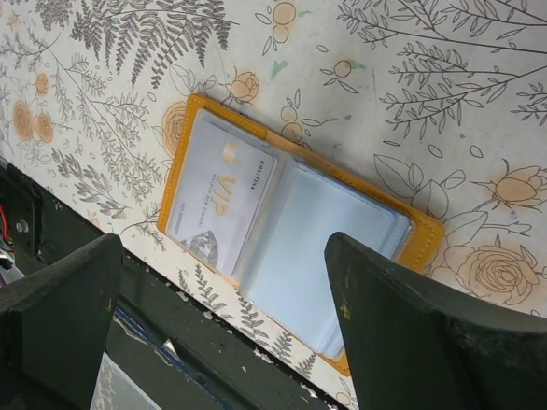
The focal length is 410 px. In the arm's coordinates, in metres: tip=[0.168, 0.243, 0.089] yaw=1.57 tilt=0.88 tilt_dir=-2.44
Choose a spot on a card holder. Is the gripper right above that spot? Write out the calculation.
Card holder: at (259, 200)
Spot straight below the gripper: (313, 199)
Error right in the picture ~ -0.033 m
Error up in the picture ~ -0.006 m
Picture right, in the arm's axes = (cos(yaw), sin(yaw)) = (cos(1.57), sin(1.57)) = (0.001, 1.000)
Picture up, in the arm's axes = (-sin(yaw), cos(yaw)) = (-1.000, 0.001)
Move = error right * picture right + error up * picture up = -0.033 * (0.001, 1.000) + (-0.006) * (-1.000, 0.001) = (0.006, -0.033) m
Target = tip + move = (0.168, 0.243) + (0.006, -0.033) = (0.174, 0.210) m
Length of the move = sqrt(0.006**2 + (-0.033)**2) = 0.034 m
Lined up (within 0.02 m)? 0.034 >= 0.02, so no
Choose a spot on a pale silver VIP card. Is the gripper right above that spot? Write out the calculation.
Pale silver VIP card: at (229, 167)
Spot straight below the gripper: (313, 199)
Error right in the picture ~ -0.054 m
Error up in the picture ~ 0.011 m
Picture right, in the arm's axes = (cos(yaw), sin(yaw)) = (cos(1.57), sin(1.57)) = (0.001, 1.000)
Picture up, in the arm's axes = (-sin(yaw), cos(yaw)) = (-1.000, 0.001)
Move = error right * picture right + error up * picture up = -0.054 * (0.001, 1.000) + 0.011 * (-1.000, 0.001) = (-0.011, -0.054) m
Target = tip + move = (0.168, 0.243) + (-0.011, -0.054) = (0.157, 0.189) m
Length of the move = sqrt((-0.011)**2 + (-0.054)**2) = 0.055 m
Lined up (within 0.02 m)? 0.055 >= 0.02, so no
